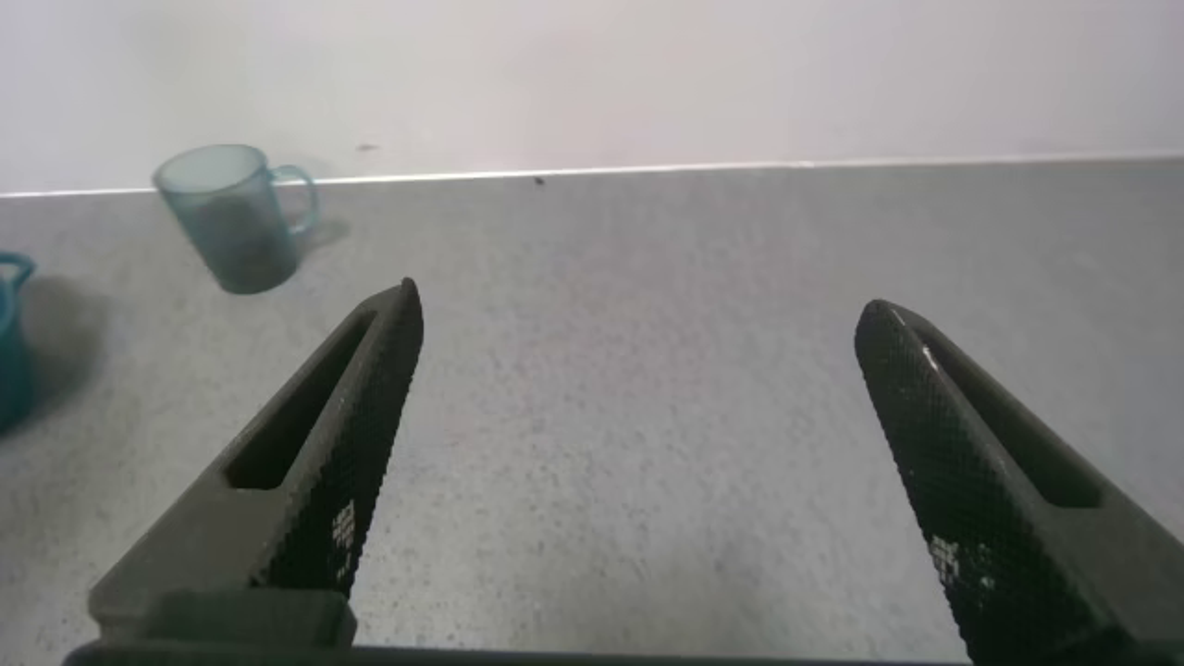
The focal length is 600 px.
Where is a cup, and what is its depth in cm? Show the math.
Position in the image: (219, 172)
Edges: (210, 146), (292, 274)
Apparent size = √((292 - 210)² + (274 - 146)²) = 152 px
True size ≈ 13.1 cm
Depth = focal length · true size / apparent size = 600 · 13.1 / 152 = 51.7 cm
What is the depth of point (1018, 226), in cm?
65.5
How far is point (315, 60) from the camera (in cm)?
60.3
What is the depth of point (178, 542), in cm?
6.8
